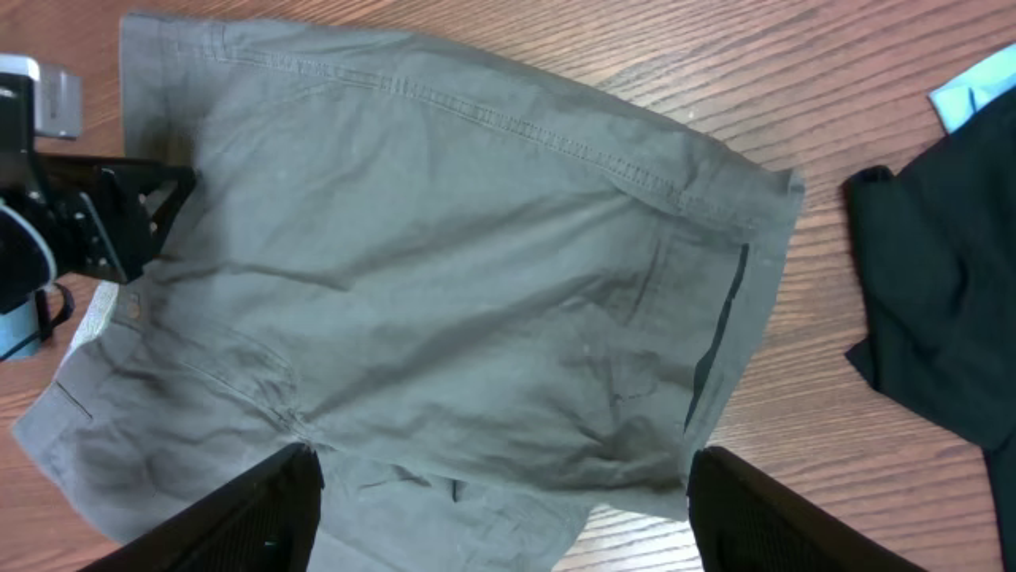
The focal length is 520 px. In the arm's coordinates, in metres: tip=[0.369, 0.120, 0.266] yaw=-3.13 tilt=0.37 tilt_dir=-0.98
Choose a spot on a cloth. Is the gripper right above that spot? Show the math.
Cloth: at (453, 296)
Where the gripper would land: (585, 287)
Error right in the image ~ -0.097 m
Error up in the image ~ -0.010 m
Image right, in the arm's axes = (cos(yaw), sin(yaw)) = (cos(-3.13), sin(-3.13)) = (-1.000, -0.012)
Image up, in the arm's axes = (-sin(yaw), cos(yaw)) = (0.012, -1.000)
Move = error right * image right + error up * image up = -0.097 * (-1.000, -0.012) + (-0.010) * (0.012, -1.000) = (0.097, 0.011) m
Target = tip + move = (0.369, 0.120) + (0.097, 0.011) = (0.466, 0.131) m
Distance to move = sqrt(0.097**2 + 0.011**2) = 0.098 m
Lined up (within 0.02 m)? 0.098 >= 0.02, so no
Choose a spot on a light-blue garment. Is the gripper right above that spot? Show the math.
Light-blue garment: at (986, 80)
Where the gripper would land: (585, 287)
Error right in the image ~ 0.221 m
Error up in the image ~ 0.126 m
Image right, in the arm's axes = (cos(yaw), sin(yaw)) = (cos(-3.13), sin(-3.13)) = (-1.000, -0.012)
Image up, in the arm's axes = (-sin(yaw), cos(yaw)) = (0.012, -1.000)
Move = error right * image right + error up * image up = 0.221 * (-1.000, -0.012) + 0.126 * (0.012, -1.000) = (-0.219, -0.129) m
Target = tip + move = (0.369, 0.120) + (-0.219, -0.129) = (0.150, -0.009) m
Distance to move = sqrt((-0.219)**2 + (-0.129)**2) = 0.254 m
Lined up (within 0.02 m)? 0.254 >= 0.02, so no
